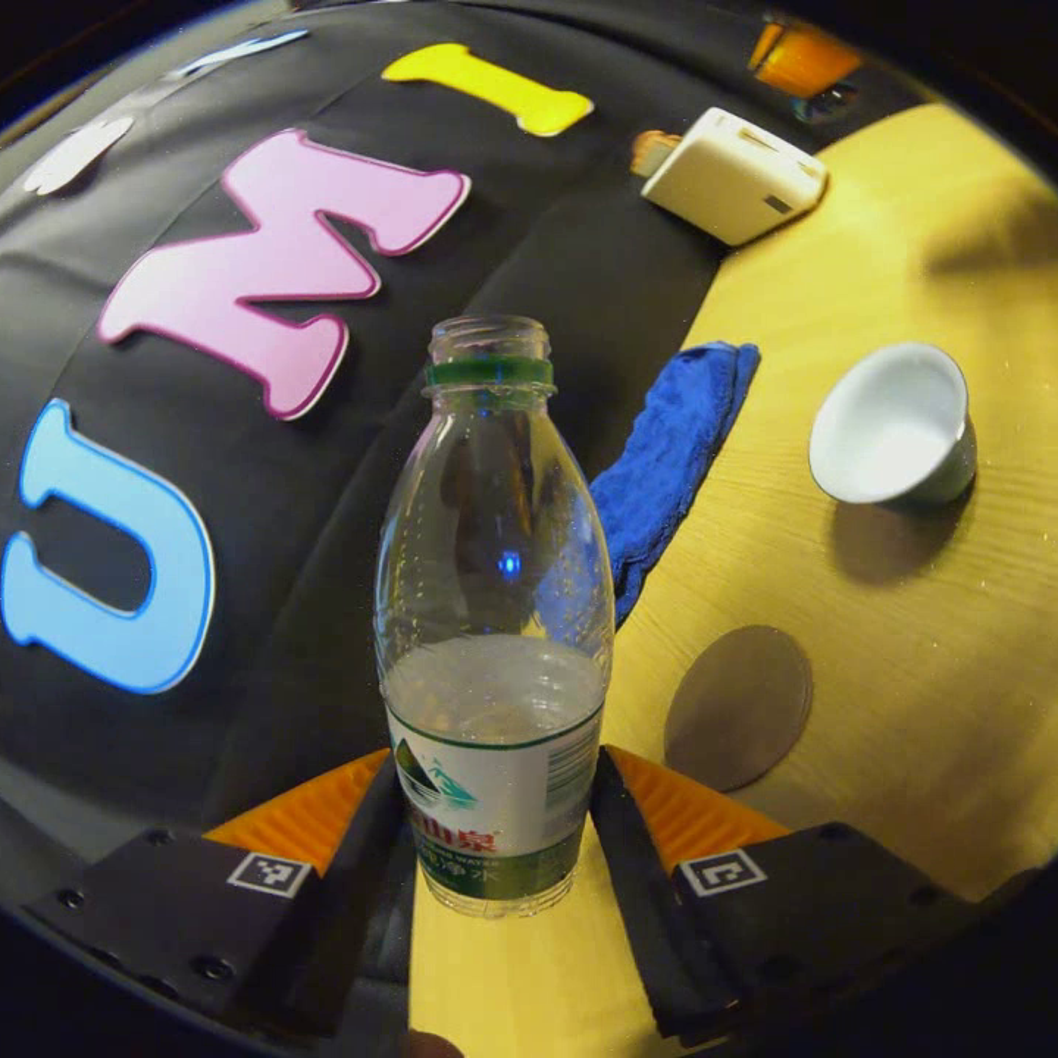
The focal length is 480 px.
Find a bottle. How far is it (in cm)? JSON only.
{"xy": [492, 600], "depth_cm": 9.0}
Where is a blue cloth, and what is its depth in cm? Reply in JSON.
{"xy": [642, 490], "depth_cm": 37.1}
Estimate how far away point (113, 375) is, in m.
0.341
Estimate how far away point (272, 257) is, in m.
0.350
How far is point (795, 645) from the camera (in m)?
0.164
